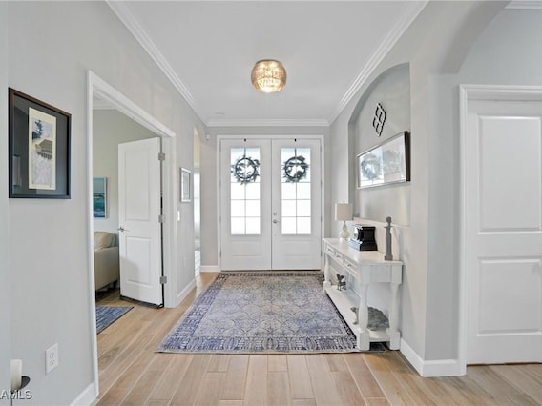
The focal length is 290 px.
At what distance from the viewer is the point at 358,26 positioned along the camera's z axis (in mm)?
2322

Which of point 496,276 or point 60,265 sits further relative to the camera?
point 496,276

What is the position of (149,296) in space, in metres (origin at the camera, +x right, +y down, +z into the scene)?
(-1.44, 1.11, 3.38)

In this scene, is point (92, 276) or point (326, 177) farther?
point (326, 177)

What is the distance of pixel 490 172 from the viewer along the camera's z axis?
7.00 ft

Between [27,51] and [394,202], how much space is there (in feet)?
8.86

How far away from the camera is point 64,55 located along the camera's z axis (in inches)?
61.2

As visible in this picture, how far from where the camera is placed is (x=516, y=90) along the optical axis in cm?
204

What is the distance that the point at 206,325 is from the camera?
2869mm

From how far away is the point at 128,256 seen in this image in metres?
3.54

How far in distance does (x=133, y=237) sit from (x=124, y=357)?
155 cm

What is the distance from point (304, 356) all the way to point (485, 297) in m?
1.46

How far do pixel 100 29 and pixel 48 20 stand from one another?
1.68 feet

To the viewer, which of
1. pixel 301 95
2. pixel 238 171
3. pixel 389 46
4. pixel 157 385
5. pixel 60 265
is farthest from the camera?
pixel 238 171

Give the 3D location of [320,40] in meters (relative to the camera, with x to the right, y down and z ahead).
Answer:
(0.43, -1.44, 2.52)

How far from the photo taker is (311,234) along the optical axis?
5082mm

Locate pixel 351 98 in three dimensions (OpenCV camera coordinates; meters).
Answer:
(1.04, -1.35, 3.69)

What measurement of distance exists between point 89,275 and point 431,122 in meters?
2.50

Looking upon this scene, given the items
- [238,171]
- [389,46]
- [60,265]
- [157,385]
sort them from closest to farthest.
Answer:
[60,265] < [157,385] < [389,46] < [238,171]

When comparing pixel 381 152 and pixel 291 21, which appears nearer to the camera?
pixel 291 21

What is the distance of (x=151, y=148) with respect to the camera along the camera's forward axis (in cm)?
336

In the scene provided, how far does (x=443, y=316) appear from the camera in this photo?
6.69 feet

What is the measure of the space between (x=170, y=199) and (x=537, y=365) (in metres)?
3.64
